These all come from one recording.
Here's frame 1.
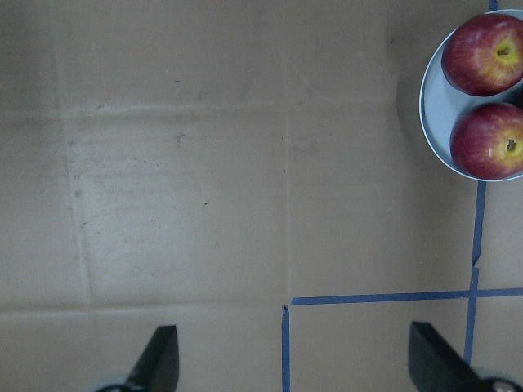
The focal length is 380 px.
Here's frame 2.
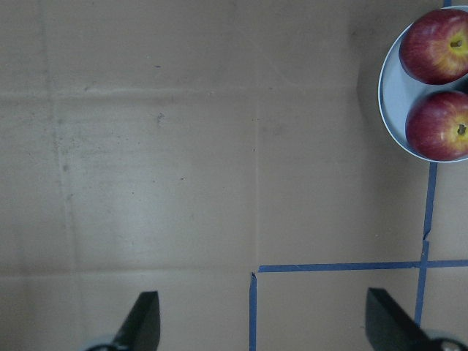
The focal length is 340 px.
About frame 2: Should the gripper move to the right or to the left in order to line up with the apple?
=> right
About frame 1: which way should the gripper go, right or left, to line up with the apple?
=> right
